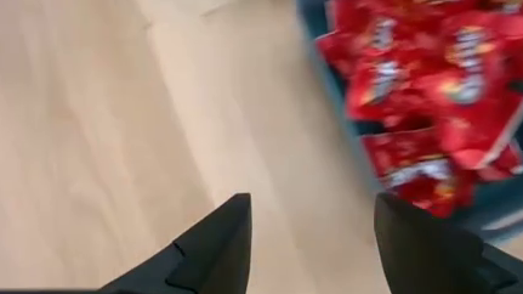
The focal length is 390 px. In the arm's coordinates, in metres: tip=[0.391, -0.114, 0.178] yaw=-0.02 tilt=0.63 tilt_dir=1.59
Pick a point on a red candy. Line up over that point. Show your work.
Red candy: at (441, 51)
Where the gripper would land: (301, 229)
Offset right in the image ≈ 0.092 m
Offset up in the image ≈ 0.112 m
Image right, in the arm's axes = (cos(yaw), sin(yaw)) = (cos(-0.02), sin(-0.02)) = (1.000, -0.020)
Image up, in the arm's axes = (-sin(yaw), cos(yaw)) = (0.020, 1.000)
Move = offset right × image right + offset up × image up = 0.092 × (1.000, -0.020) + 0.112 × (0.020, 1.000) = (0.094, 0.110) m
Target = tip + move = (0.391, -0.114) + (0.094, 0.110) = (0.485, -0.004) m
Length of the move = √(0.094² + 0.110²) = 0.145 m
Already lined up (within 0.02 m)? 0.145 ≥ 0.02, so no
